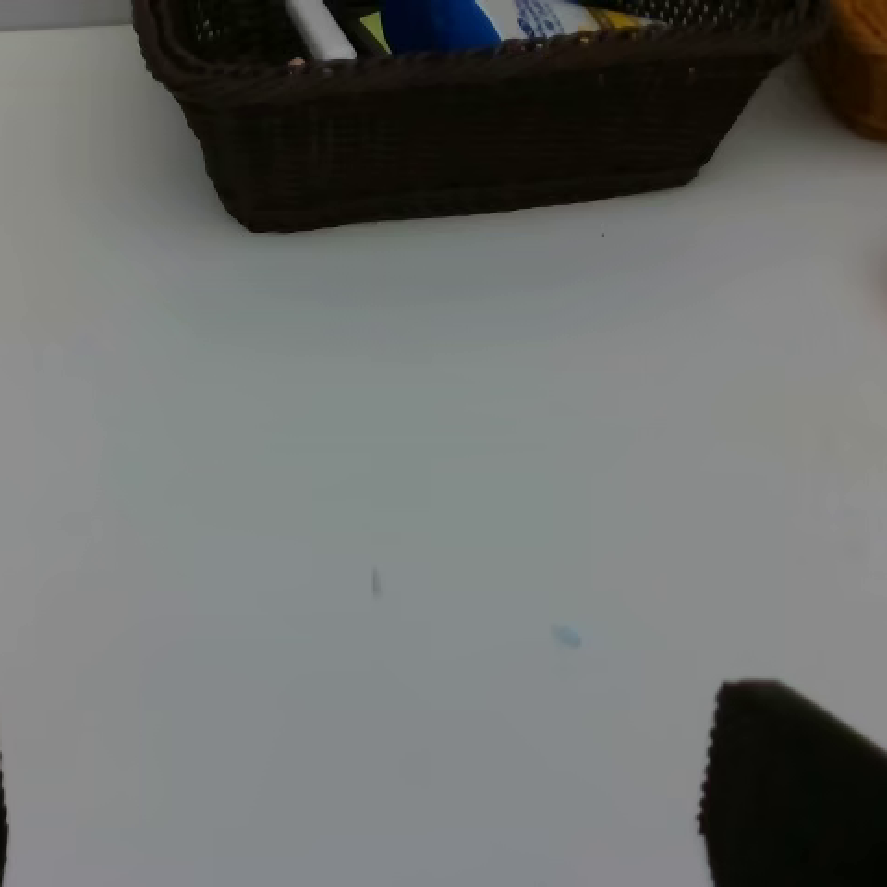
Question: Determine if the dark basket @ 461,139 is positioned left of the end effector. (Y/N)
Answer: N

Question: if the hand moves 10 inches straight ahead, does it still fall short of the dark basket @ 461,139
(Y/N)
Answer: Y

